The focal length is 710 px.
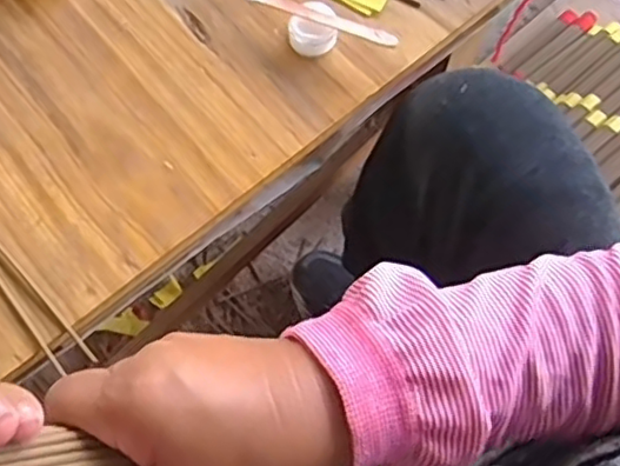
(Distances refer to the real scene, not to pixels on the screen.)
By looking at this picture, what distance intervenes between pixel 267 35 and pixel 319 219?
0.43 metres

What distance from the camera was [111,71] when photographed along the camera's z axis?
0.52 m

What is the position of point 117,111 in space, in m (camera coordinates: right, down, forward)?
(-0.145, -0.091, 0.509)

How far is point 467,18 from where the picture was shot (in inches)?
21.64

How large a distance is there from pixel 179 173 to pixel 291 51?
131 millimetres

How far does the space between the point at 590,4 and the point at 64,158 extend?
853 millimetres

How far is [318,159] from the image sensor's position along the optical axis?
535mm

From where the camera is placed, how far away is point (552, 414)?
0.983ft

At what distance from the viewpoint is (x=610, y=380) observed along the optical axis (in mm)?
303

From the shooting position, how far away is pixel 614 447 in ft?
0.99

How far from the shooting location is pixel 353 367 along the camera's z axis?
27.3 centimetres

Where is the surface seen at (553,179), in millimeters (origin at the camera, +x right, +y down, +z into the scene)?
(159, -38, 484)

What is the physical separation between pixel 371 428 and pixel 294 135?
27.9cm

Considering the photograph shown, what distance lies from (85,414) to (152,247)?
0.22 meters

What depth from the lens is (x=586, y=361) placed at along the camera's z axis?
298mm

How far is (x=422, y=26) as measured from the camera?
54.5 centimetres

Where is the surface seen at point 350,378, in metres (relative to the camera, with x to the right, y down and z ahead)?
(0.013, 0.051, 0.270)
